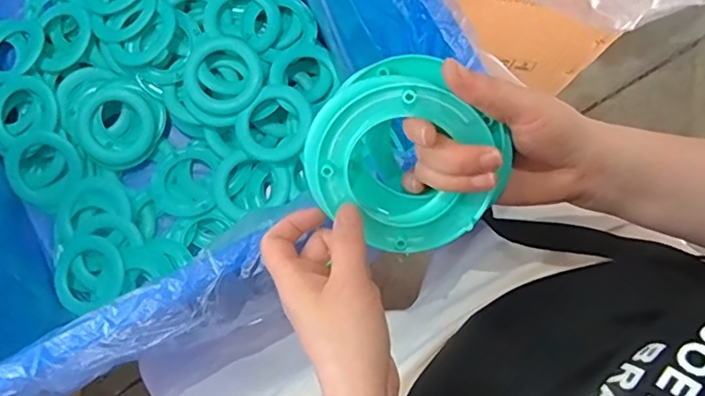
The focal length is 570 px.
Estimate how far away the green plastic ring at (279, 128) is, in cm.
77.6
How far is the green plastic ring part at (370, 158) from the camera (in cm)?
36.3
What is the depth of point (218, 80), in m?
0.775
